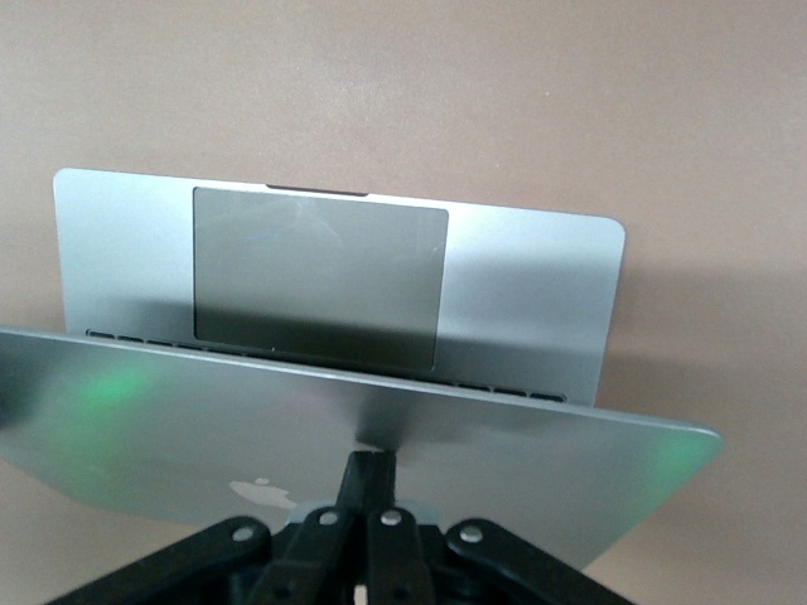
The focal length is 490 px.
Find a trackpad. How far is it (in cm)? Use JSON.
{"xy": [317, 279], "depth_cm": 25.6}
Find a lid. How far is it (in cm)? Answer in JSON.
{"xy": [151, 430], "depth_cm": 18.5}
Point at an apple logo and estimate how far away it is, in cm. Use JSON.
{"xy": [264, 492], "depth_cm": 20.3}
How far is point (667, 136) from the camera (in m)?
0.23
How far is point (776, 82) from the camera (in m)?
0.22
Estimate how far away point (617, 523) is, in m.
0.17
